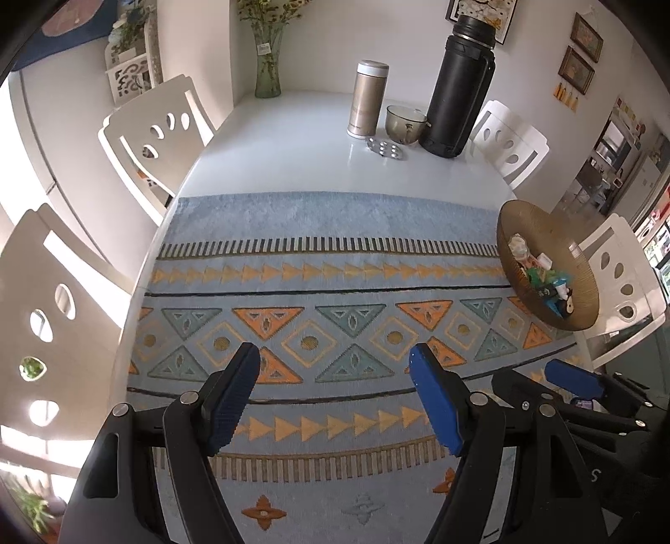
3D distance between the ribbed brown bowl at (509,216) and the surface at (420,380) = 0.424 meters
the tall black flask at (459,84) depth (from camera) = 0.389 meters
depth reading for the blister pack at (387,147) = 0.534 meters
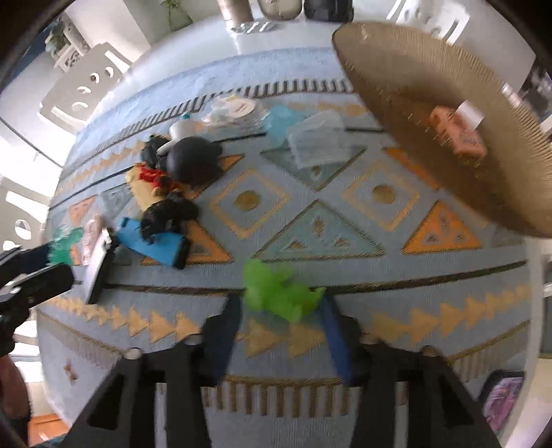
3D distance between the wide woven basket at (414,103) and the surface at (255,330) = 0.262 meters
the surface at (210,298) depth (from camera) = 0.136 meters
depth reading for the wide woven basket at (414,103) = 0.156 meters
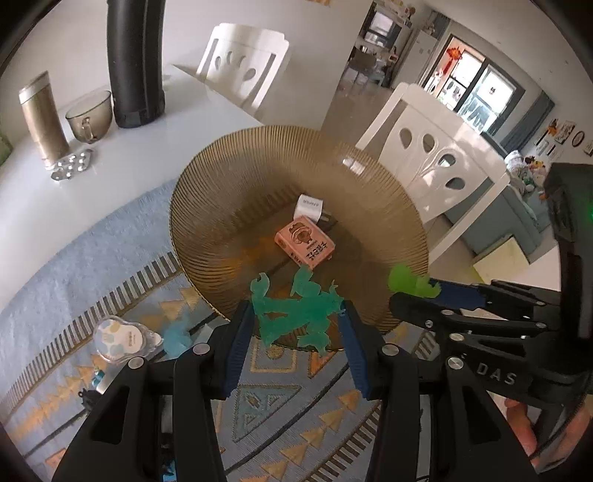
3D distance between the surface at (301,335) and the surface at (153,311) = 0.160 meters
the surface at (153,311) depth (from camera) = 0.190 meters
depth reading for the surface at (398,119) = 0.478 meters
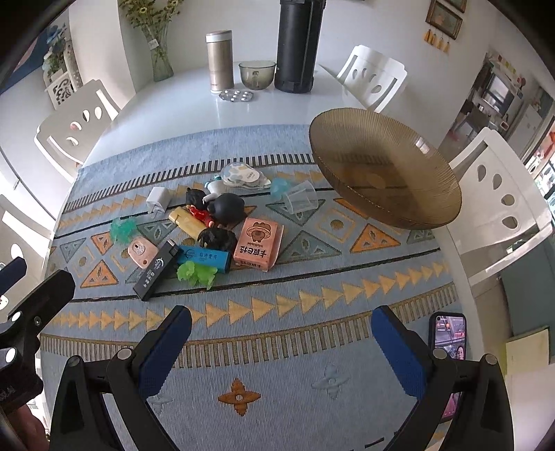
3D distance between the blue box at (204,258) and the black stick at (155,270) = 0.062 meters
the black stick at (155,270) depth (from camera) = 0.217 meters
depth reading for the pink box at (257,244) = 0.241 meters
